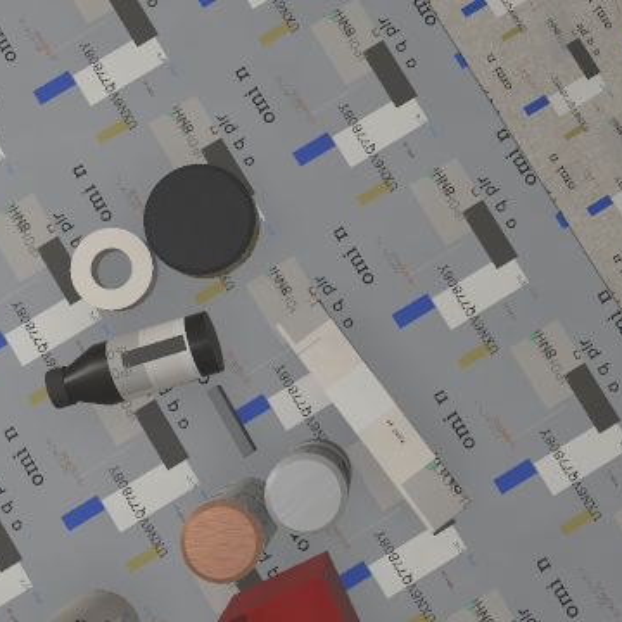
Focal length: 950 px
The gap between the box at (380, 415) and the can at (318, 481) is 2.2 cm.
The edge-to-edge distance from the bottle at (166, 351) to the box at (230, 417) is 0.9 cm.
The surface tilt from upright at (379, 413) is 90 degrees.
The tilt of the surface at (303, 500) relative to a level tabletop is 0 degrees.
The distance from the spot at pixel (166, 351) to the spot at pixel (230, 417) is 7.2 cm.
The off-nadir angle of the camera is 5 degrees.
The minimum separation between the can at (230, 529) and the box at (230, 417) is 1.6 cm.
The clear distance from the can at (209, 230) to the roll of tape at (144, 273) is 0.4 cm.
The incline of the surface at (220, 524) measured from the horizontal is 0 degrees.
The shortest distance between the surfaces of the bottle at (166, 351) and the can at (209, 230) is 2.6 cm.
